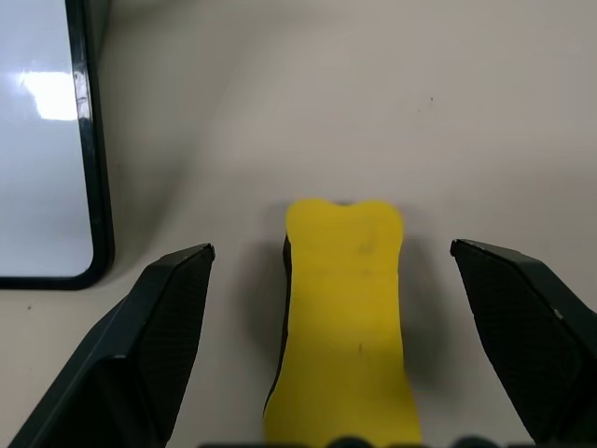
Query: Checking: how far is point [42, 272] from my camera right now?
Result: About 11.5 cm.
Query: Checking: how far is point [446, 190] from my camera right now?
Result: About 13.1 cm.
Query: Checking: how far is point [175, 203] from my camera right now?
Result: About 12.8 cm.
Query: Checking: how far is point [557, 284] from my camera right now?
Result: About 7.1 cm.
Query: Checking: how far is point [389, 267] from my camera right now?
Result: About 10.8 cm.
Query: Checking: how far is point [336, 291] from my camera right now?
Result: About 10.4 cm.
